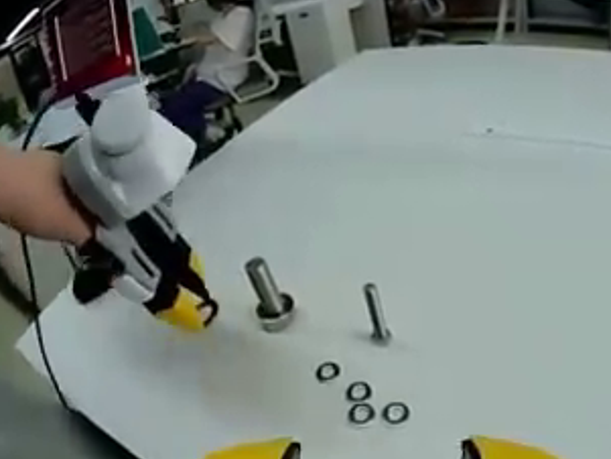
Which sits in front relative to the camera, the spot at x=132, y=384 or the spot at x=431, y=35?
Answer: spot at x=132, y=384
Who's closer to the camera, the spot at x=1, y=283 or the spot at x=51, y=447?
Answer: spot at x=51, y=447
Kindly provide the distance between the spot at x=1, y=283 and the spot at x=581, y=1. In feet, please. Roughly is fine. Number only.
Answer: 19
